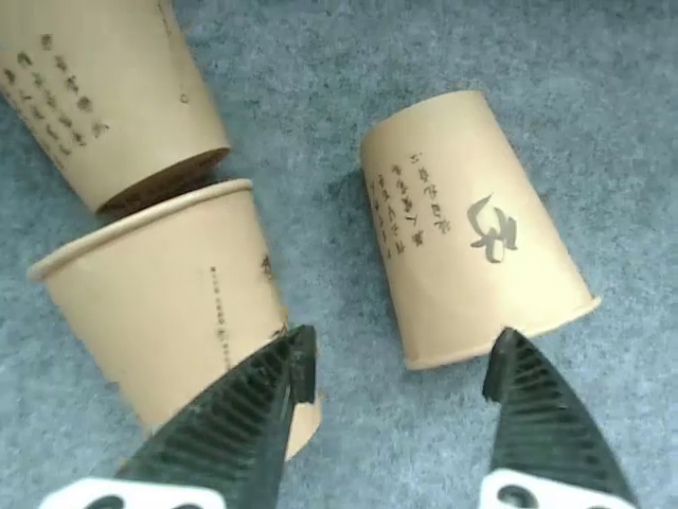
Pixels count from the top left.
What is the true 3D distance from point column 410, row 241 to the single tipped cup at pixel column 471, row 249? 2.2 cm.
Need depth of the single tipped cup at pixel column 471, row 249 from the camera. 16.3 cm.
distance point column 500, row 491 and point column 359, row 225 15.8 cm.
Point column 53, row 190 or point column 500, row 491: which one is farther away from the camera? Point column 53, row 190.
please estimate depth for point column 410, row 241 17.5 cm.
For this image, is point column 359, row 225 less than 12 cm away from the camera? No.
